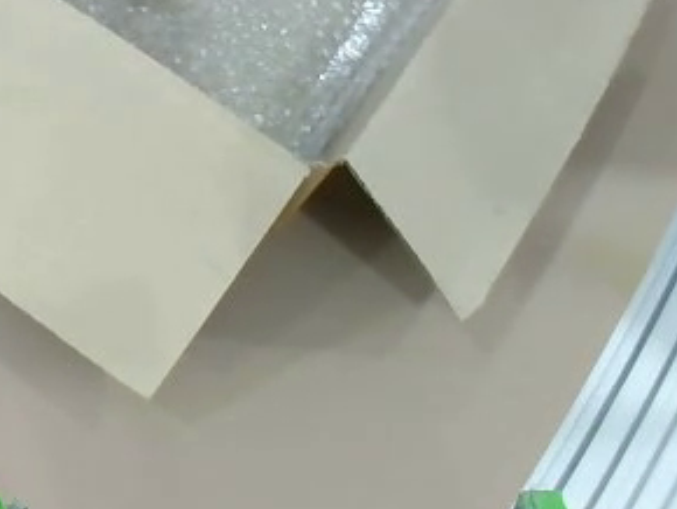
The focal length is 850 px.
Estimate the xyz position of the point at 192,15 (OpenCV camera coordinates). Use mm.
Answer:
(-75, -127, 431)

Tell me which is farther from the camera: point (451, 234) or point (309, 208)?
point (309, 208)

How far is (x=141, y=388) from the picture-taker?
364 millimetres

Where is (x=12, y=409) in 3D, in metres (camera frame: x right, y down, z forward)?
(-0.155, 0.074, 0.379)

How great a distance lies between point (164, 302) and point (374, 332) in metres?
0.121

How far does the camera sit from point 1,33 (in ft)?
1.069

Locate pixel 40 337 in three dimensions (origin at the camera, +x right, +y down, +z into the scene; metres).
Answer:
(-0.143, 0.040, 0.389)

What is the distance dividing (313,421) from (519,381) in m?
0.114

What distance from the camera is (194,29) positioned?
430 millimetres

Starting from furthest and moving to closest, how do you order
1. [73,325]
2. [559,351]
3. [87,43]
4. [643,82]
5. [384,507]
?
[643,82] > [559,351] > [384,507] > [73,325] > [87,43]

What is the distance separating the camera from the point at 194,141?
13.03 inches

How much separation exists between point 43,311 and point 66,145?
0.253 ft

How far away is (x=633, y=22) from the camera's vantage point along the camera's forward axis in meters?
0.462

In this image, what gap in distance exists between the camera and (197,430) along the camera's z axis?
398mm

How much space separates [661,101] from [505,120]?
17.2 cm

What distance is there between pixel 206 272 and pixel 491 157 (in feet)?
0.465

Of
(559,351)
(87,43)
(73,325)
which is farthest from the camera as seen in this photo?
(559,351)

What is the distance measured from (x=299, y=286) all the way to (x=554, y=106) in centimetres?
15.8

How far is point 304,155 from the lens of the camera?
42.9 centimetres

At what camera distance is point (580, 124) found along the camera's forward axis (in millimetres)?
437

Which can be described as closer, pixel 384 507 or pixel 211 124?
pixel 211 124

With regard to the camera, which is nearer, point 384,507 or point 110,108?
point 110,108

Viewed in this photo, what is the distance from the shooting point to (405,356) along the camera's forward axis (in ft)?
1.411
